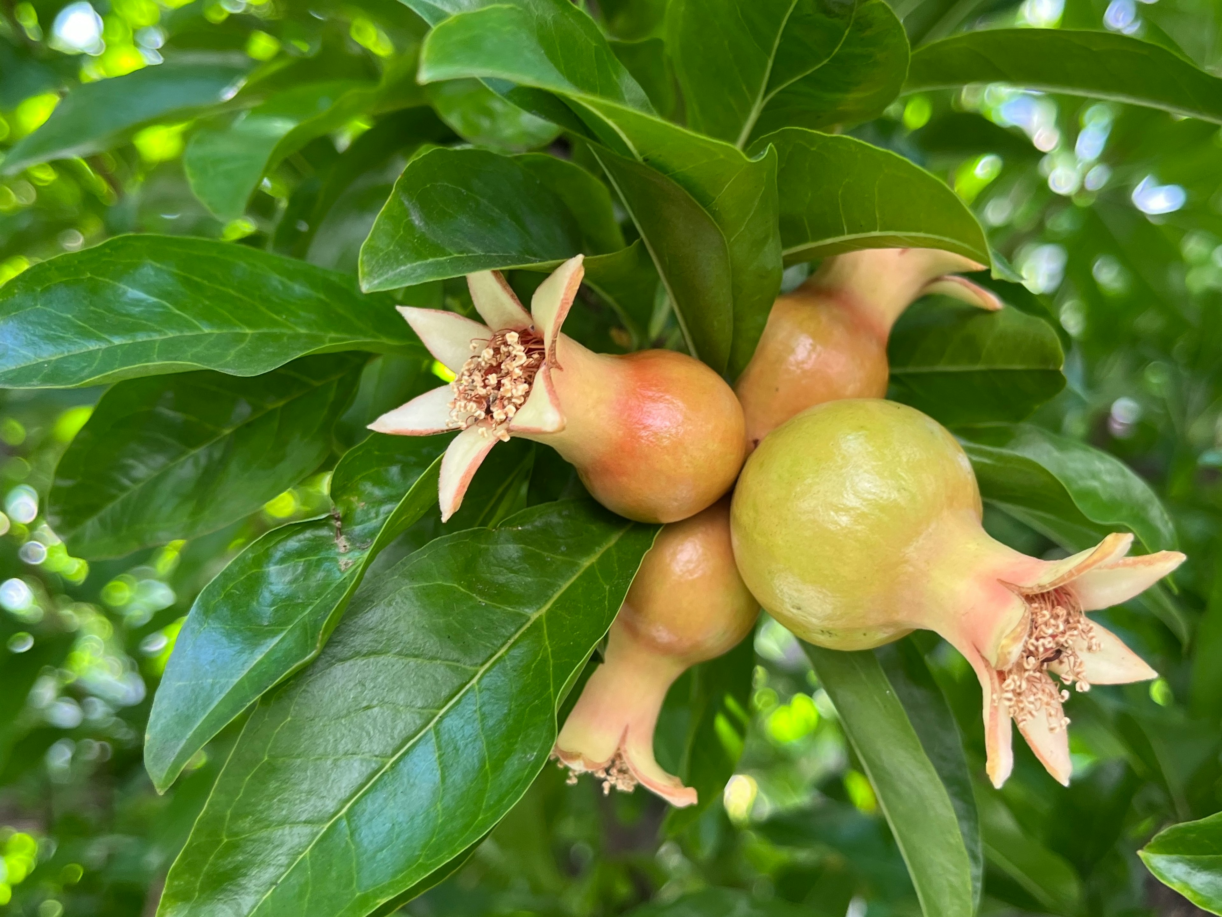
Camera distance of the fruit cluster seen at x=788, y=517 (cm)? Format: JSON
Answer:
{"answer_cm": 13.5}
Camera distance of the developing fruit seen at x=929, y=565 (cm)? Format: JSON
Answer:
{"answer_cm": 13.3}
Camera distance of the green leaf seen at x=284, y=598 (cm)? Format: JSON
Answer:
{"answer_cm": 13.8}
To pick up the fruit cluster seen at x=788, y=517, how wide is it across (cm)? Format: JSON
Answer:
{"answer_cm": 7.0}
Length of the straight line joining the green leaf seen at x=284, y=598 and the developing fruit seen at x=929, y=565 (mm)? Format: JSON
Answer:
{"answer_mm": 76}
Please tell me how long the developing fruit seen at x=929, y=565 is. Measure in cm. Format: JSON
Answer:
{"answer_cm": 5.2}
